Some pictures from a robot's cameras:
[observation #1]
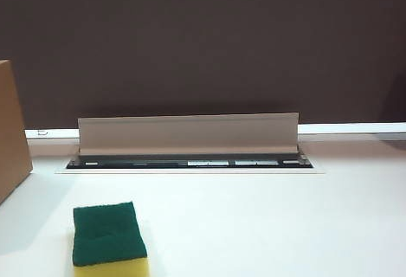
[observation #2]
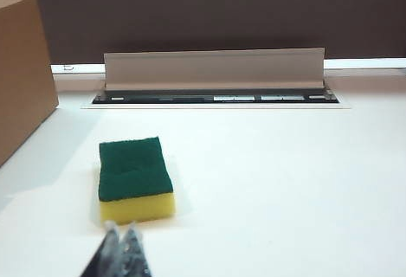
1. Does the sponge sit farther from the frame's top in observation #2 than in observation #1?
No.
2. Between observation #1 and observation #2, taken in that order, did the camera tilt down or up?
Down.
